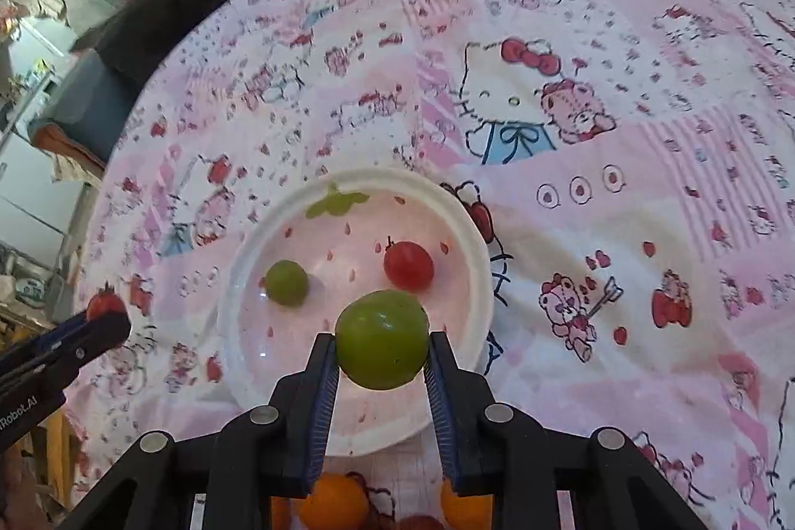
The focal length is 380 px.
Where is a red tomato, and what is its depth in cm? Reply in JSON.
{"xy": [408, 265], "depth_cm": 22.9}
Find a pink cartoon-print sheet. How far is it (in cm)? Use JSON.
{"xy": [648, 109], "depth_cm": 19.6}
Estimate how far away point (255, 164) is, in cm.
34.6
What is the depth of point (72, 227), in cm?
194.0
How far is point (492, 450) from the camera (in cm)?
6.7
